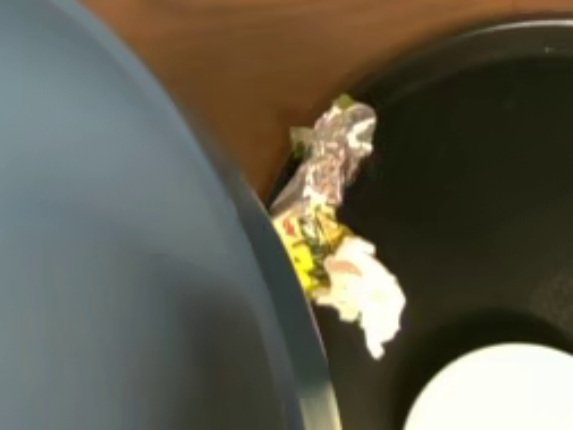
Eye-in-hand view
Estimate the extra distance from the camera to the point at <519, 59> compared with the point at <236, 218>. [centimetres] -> 37.8 centimetres
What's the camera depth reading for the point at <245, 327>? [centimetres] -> 12.9 centimetres
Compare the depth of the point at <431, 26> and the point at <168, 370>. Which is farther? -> the point at <431, 26>
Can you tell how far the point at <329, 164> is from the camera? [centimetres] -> 44.1 centimetres
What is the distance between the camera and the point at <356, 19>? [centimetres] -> 51.2 centimetres
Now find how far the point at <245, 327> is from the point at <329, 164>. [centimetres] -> 31.8 centimetres
